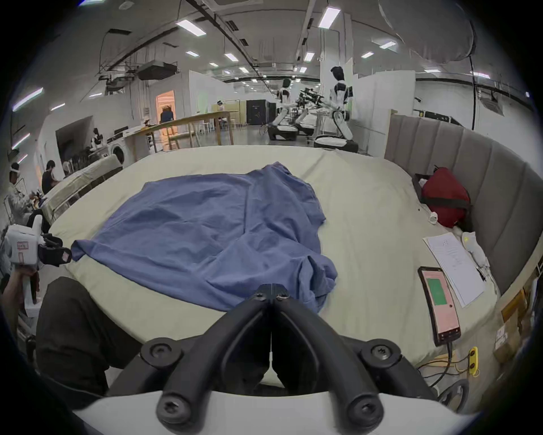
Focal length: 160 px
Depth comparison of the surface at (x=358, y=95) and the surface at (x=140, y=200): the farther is the surface at (x=358, y=95).
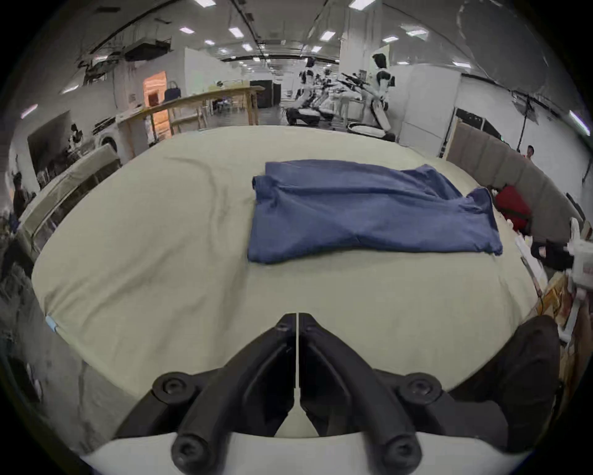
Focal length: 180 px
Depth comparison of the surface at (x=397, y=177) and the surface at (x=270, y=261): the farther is the surface at (x=397, y=177).
